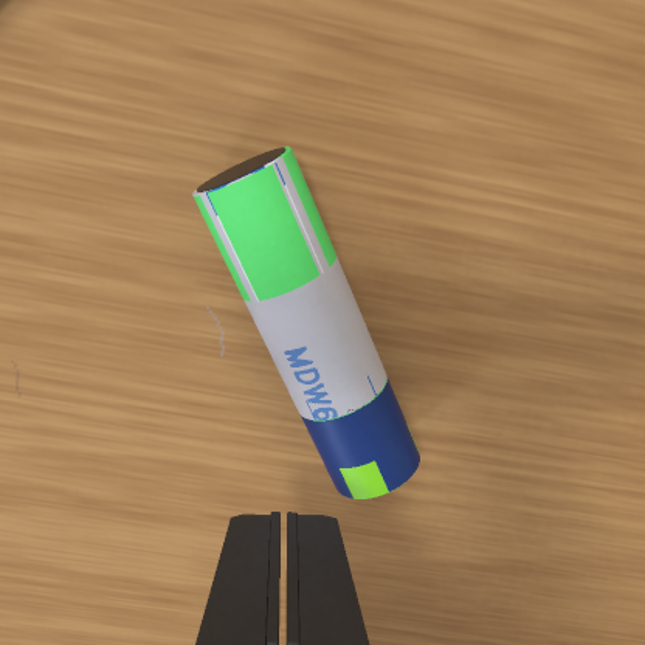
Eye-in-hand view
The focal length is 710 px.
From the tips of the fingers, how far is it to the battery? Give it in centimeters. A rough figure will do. About 4 centimeters straight-line.
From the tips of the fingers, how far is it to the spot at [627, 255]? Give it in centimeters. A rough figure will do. About 9 centimeters straight-line.
